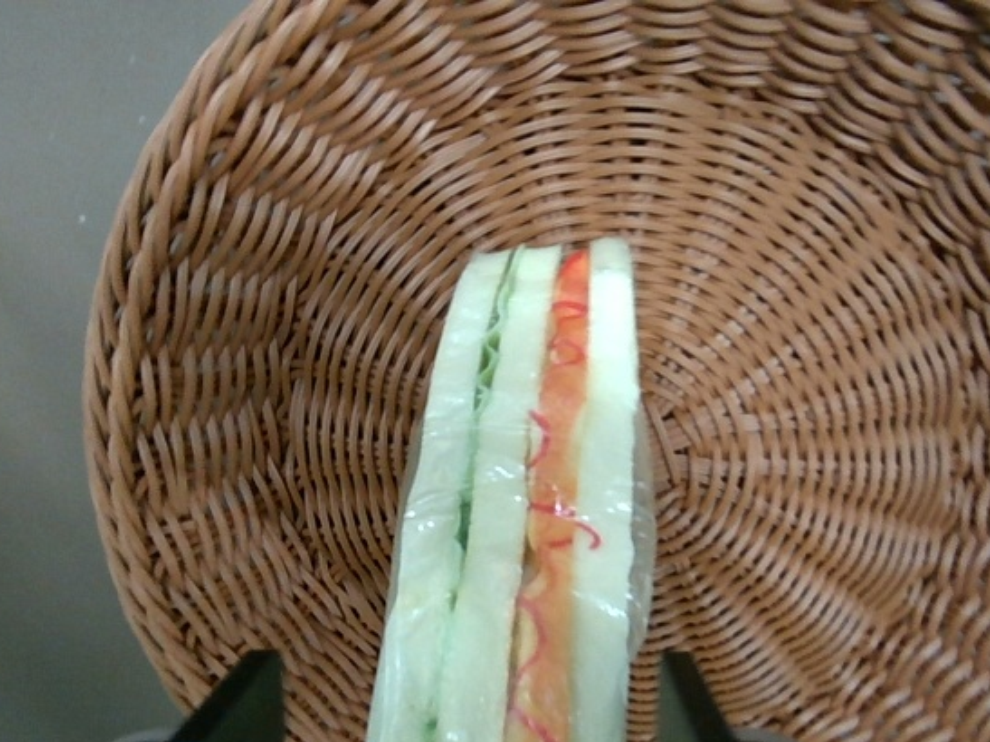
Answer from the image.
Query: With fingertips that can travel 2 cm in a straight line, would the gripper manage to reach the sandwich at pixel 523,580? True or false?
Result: false
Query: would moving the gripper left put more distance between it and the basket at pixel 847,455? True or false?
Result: true
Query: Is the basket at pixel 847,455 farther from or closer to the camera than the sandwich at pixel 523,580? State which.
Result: farther
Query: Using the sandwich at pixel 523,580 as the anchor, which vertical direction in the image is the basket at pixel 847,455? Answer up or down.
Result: up
